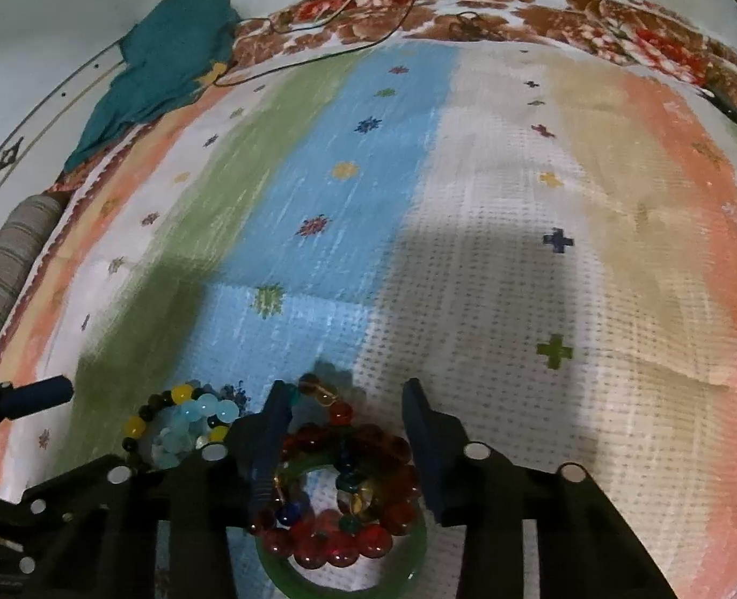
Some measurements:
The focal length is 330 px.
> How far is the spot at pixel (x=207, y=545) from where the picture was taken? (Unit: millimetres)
About 43 millimetres.
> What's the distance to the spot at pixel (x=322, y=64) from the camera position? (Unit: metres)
Depth: 0.359 metres.
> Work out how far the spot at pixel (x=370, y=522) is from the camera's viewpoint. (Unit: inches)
Roughly 3.9 inches from the viewpoint.
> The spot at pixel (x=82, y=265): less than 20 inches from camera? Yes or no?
yes
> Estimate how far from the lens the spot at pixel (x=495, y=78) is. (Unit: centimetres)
The spot at pixel (x=495, y=78) sits about 25.6 centimetres away.
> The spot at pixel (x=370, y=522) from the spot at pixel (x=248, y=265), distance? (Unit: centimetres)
They're about 15.8 centimetres apart.
